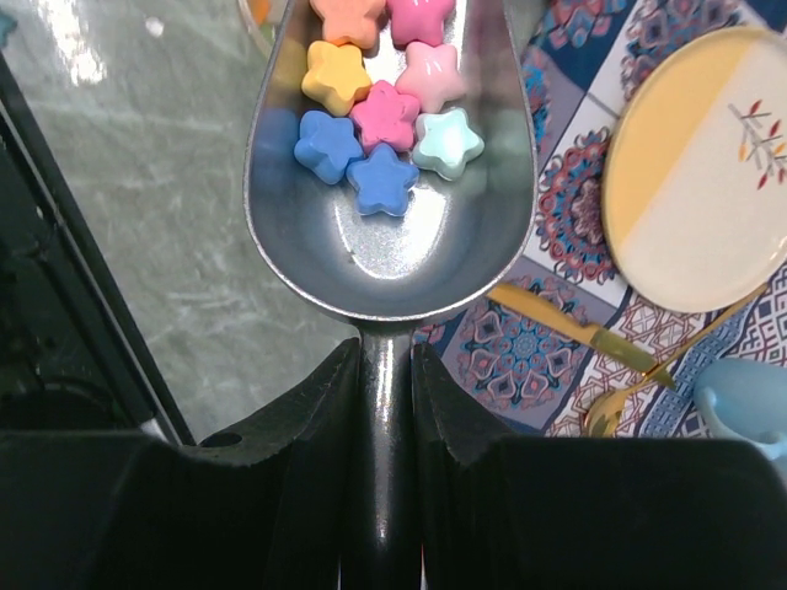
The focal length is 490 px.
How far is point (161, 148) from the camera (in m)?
0.27
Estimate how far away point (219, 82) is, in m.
0.27
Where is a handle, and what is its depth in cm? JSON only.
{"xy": [384, 510], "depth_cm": 5.1}
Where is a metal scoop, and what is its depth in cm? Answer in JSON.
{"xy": [384, 273], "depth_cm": 15.3}
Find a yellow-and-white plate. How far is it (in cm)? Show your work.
Location: (695, 175)
Edge pixels: (694, 42), (694, 311)
Apparent span = 311 − 42 = 269 px
Actual span ≈ 19.8 cm
Depth = focal length × actual span ÷ apparent span = 490 × 19.8 ÷ 269 = 36.1 cm
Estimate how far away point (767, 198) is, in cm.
38.1
